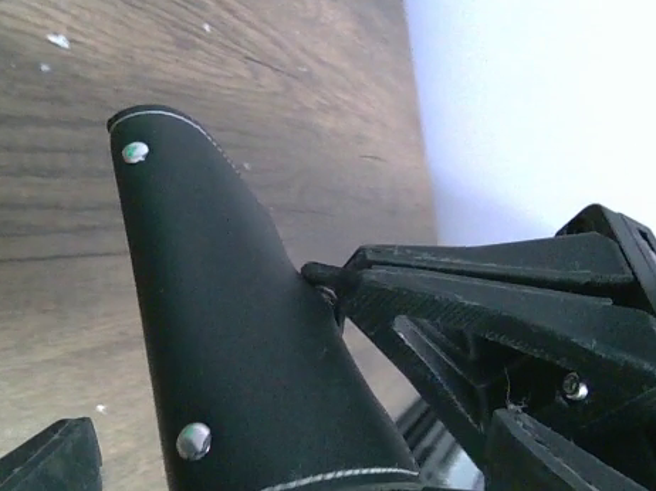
> How much distance separates the camera from the point at x=449, y=412? No need to be exact.
roughly 0.16 meters
> Checking: how far is the point at x=0, y=469 from my camera right now? No need to be exact.
roughly 0.07 meters
> Roughly how far is the point at x=0, y=469 from the point at x=514, y=213 in the actual scene? No need to be exact.
roughly 0.75 meters
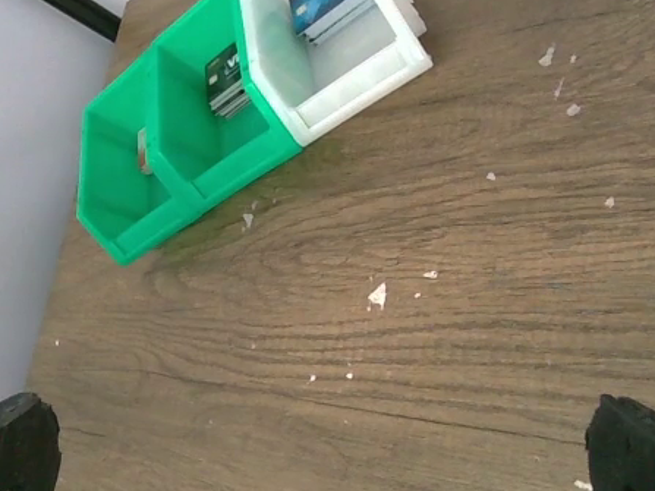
> How much distance separates the camera from the point at x=630, y=96? No need to be exact.
roughly 0.33 meters
> Checking: how far is the point at x=268, y=10 from my camera right now? No need to be exact.
roughly 0.49 meters
> Roughly how far is the point at x=547, y=386 from the point at x=268, y=10 in the actual scene? No need to be exact.
roughly 0.37 meters
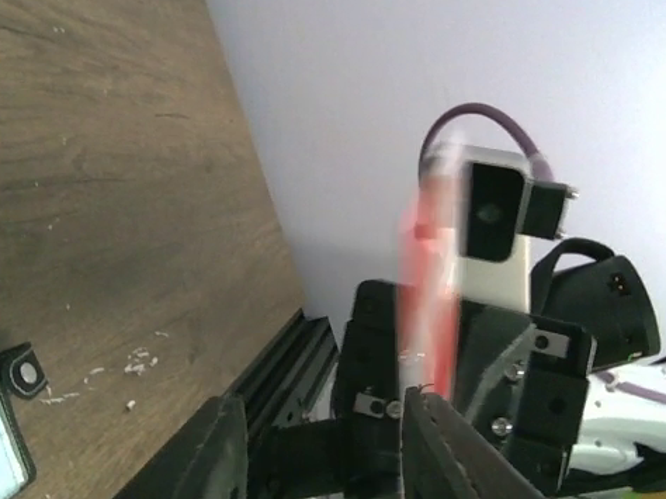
> How much distance separates the camera from the point at x=25, y=336? No need to be exact.
roughly 0.29 meters
> Checking: how far is the point at x=363, y=308 from my camera right now? No need to be exact.
roughly 0.24 meters
> Roughly how far is the point at x=242, y=319 from the point at x=378, y=398 in the actual scene? No need to be exact.
roughly 0.32 meters
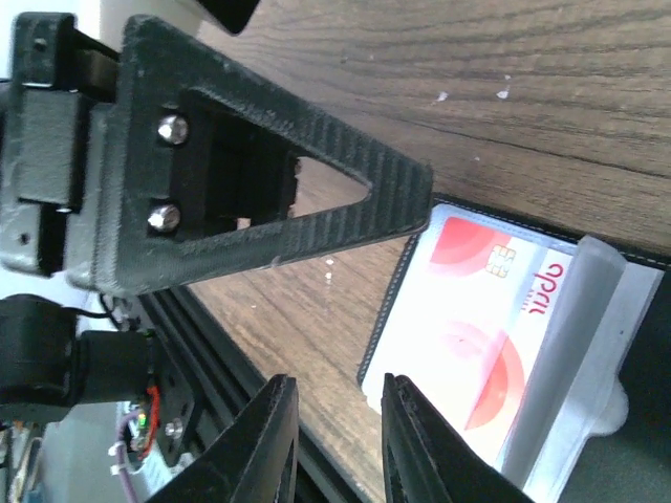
> How much distance separates the camera from the point at x=375, y=444? No need to be exact.
roughly 0.20 meters
> Checking: how far is the point at x=565, y=473 from my camera right now? No need to be exact.
roughly 0.14 meters
> Roughly how far is the point at x=565, y=473 from the point at x=25, y=81 in the actual scene? No need to be exact.
roughly 0.19 meters
